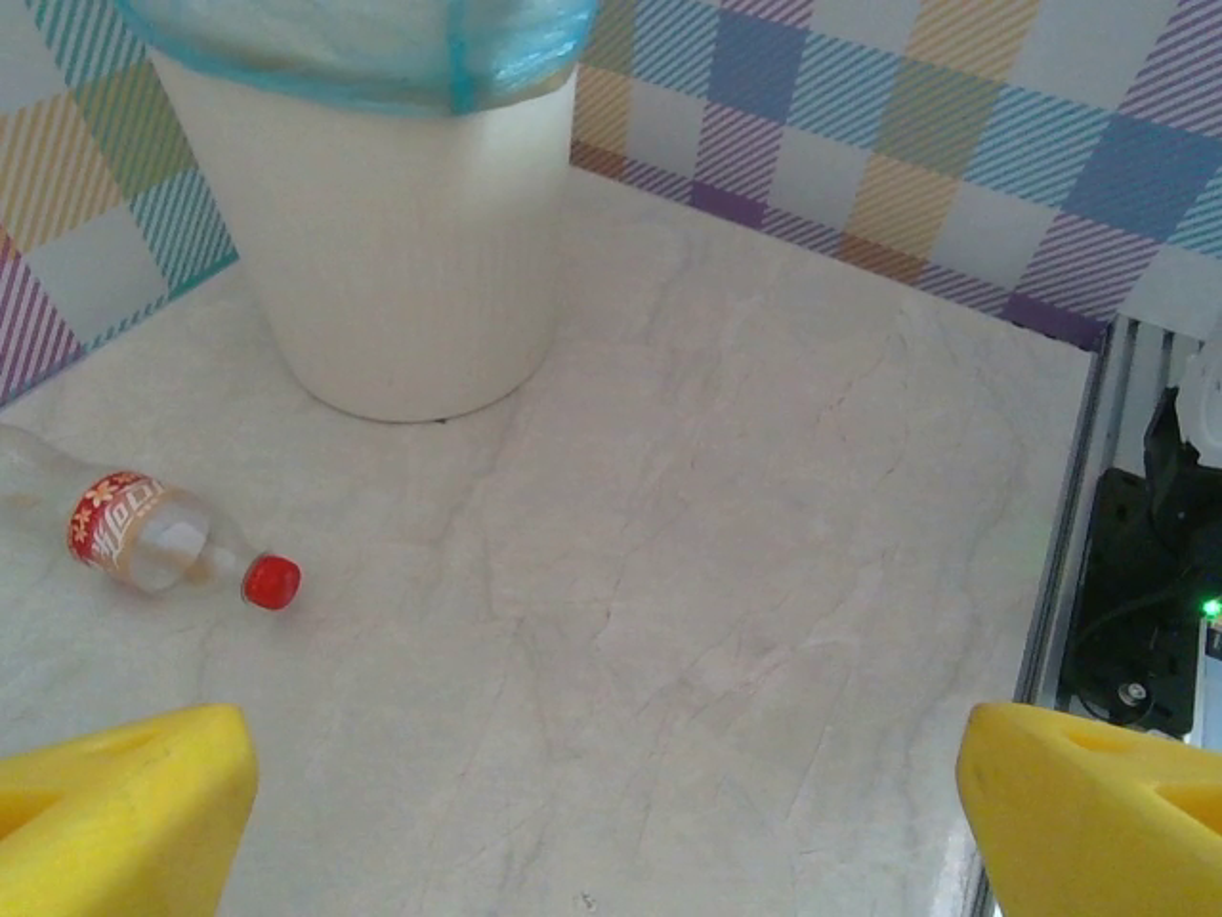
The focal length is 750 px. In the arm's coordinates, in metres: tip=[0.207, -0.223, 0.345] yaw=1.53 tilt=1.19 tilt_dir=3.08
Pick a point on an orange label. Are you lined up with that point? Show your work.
Orange label: at (104, 526)
Spot straight below the gripper: below the image
Error right in the image ≈ -0.273 m
Error up in the image ≈ 0.221 m
Image right, in the arm's axes = (cos(yaw), sin(yaw)) = (cos(1.53), sin(1.53)) = (0.041, 0.999)
Image up, in the arm's axes = (-sin(yaw), cos(yaw)) = (-0.999, 0.041)
Move = error right · image right + error up · image up = -0.273 · (0.041, 0.999) + 0.221 · (-0.999, 0.041) = (-0.232, -0.264) m
New position = tip + move = (0.207, -0.223) + (-0.232, -0.264) = (-0.025, -0.487) m
Distance to move = √((-0.232)² + (-0.264)²) = 0.351 m
Lined up (within 0.02 m)? 0.351 ≥ 0.02, so no
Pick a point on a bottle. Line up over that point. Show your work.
Bottle: at (146, 533)
Spot straight below the gripper: below the image
Error right in the image ≈ -0.250 m
Error up in the image ≈ 0.219 m
Image right, in the arm's axes = (cos(yaw), sin(yaw)) = (cos(1.53), sin(1.53)) = (0.041, 0.999)
Image up, in the arm's axes = (-sin(yaw), cos(yaw)) = (-0.999, 0.041)
Move = error right · image right + error up · image up = -0.250 · (0.041, 0.999) + 0.219 · (-0.999, 0.041) = (-0.229, -0.241) m
New position = tip + move = (0.207, -0.223) + (-0.229, -0.241) = (-0.022, -0.464) m
Distance to move = √((-0.229)² + (-0.241)²) = 0.332 m
Lined up to begin with (within 0.02 m)? 0.332 ≥ 0.02, so no
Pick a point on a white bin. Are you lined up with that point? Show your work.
White bin: at (396, 239)
Spot straight below the gripper: below the image
Error right in the image ≈ -0.110 m
Error up in the image ≈ 0.348 m
Image right, in the arm's axes = (cos(yaw), sin(yaw)) = (cos(1.53), sin(1.53)) = (0.041, 0.999)
Image up, in the arm's axes = (-sin(yaw), cos(yaw)) = (-0.999, 0.041)
Move = error right · image right + error up · image up = -0.110 · (0.041, 0.999) + 0.348 · (-0.999, 0.041) = (-0.352, -0.096) m
New position = tip + move = (0.207, -0.223) + (-0.352, -0.096) = (-0.145, -0.319) m
Distance to move = √((-0.352)² + (-0.096)²) = 0.365 m
Lined up (within 0.02 m)? 0.365 ≥ 0.02, so no
